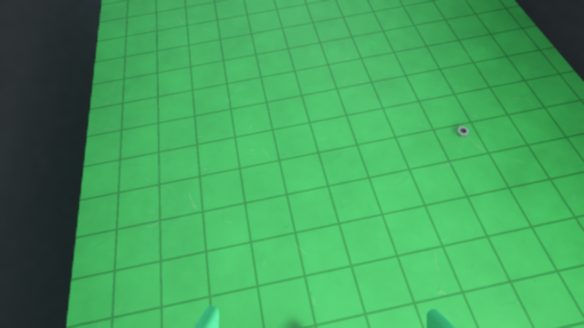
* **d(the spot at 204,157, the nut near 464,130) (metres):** 0.341
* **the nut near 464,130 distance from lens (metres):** 0.531
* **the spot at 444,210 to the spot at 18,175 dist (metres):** 0.823
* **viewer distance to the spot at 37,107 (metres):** 0.960
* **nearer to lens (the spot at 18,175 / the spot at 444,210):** spot at 444,210
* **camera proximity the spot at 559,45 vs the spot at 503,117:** spot at 503,117
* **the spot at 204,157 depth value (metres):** 0.537
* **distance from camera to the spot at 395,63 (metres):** 0.611
